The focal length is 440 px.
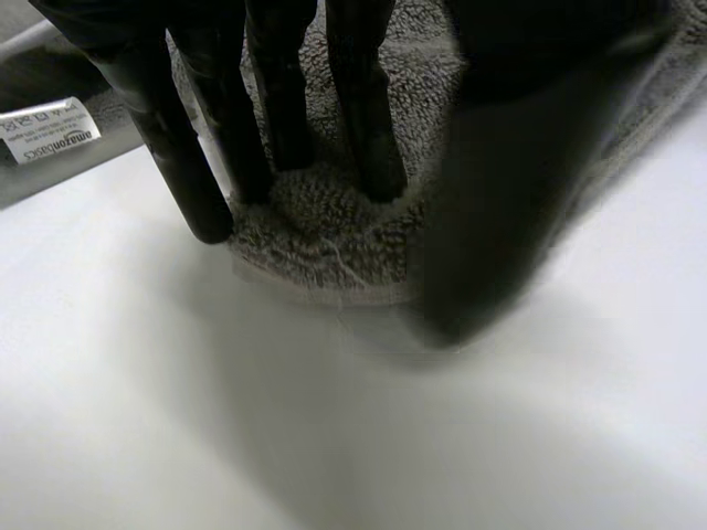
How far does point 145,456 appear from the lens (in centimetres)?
14.5

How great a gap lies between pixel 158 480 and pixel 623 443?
15.7 centimetres

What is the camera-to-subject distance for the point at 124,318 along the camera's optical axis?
0.168 metres

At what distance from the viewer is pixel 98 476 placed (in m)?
0.142

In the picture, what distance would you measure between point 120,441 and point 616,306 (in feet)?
0.618

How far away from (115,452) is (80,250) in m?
0.087

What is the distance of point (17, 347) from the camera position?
162mm

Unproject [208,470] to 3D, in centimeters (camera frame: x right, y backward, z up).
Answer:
(-4.8, -14.3, -6.7)

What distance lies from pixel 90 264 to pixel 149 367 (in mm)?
55

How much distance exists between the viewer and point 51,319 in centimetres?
16.8

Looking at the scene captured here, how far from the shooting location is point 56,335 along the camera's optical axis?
6.50 inches

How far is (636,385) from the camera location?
0.155 m

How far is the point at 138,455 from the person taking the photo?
145mm

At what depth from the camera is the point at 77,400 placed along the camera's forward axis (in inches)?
6.05

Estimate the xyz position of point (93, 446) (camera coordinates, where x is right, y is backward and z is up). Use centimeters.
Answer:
(-8.9, -14.6, -6.1)

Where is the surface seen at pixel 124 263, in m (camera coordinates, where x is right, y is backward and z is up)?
(-0.096, -0.180, 0.002)

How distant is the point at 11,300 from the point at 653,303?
25.3 cm
